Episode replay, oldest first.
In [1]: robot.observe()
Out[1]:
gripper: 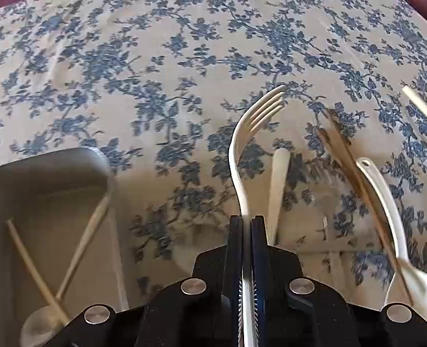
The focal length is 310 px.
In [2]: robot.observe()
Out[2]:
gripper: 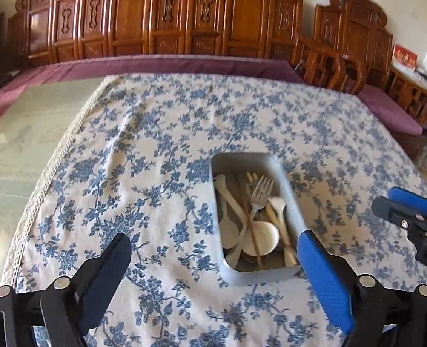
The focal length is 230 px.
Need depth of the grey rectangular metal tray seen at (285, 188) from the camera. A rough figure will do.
Its depth is about 0.36 meters.
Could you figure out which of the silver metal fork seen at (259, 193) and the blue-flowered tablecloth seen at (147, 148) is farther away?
The blue-flowered tablecloth sits farther back.
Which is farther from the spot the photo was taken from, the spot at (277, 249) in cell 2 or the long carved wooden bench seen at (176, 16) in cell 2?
The long carved wooden bench seen at (176, 16) in cell 2, it's more distant.
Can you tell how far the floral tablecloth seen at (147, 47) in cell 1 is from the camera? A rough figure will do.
That's 0.36 meters.
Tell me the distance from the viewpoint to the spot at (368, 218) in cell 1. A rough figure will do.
The camera is 0.24 meters from the spot at (368, 218) in cell 1.
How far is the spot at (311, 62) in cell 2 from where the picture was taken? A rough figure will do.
Close to 1.05 meters.
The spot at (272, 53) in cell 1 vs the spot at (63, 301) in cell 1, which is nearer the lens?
Looks like the spot at (63, 301) in cell 1.
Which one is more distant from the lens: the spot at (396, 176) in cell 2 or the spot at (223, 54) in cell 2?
The spot at (223, 54) in cell 2 is the more distant one.
